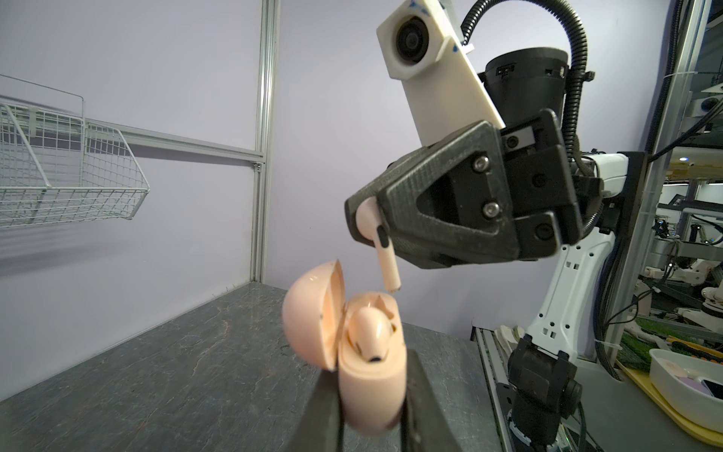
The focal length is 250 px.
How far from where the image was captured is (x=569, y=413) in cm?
36.8

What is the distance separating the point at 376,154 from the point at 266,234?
0.459 m

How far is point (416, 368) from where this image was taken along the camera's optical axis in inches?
3.24

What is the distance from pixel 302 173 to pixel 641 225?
877 mm

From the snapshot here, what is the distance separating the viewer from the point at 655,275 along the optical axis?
1.860 ft

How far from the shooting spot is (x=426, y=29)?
13.4 cm

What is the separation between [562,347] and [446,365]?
249mm

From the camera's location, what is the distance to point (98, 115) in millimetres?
439

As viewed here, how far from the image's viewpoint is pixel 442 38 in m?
0.130

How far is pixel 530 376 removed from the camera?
37.9 centimetres

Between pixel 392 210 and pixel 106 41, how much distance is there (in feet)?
2.104

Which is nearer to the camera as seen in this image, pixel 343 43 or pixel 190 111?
pixel 190 111

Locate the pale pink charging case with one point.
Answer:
[363,376]

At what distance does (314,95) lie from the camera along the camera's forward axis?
2.573ft

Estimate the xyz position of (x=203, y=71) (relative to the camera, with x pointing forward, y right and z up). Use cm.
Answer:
(61.5, -39.4, 34.4)

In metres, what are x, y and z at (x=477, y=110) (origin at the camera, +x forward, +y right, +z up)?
(0.149, 0.065, 0.061)

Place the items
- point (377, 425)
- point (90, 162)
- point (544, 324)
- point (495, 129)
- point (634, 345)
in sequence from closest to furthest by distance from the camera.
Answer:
point (377, 425) → point (495, 129) → point (544, 324) → point (90, 162) → point (634, 345)

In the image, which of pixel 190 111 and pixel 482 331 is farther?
pixel 482 331
